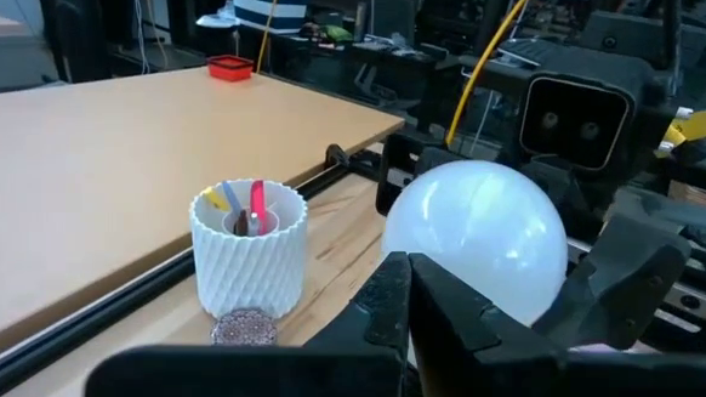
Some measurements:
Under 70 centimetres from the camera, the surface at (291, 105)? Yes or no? no
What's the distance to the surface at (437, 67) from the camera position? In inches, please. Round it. Depth: 79 inches.
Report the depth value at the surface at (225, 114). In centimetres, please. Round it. I'd say 96 centimetres.
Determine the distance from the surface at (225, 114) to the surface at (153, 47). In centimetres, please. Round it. Close to 283 centimetres.
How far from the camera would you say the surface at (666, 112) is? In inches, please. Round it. Maybe 7 inches.
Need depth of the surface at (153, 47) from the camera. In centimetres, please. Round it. Close to 323 centimetres.
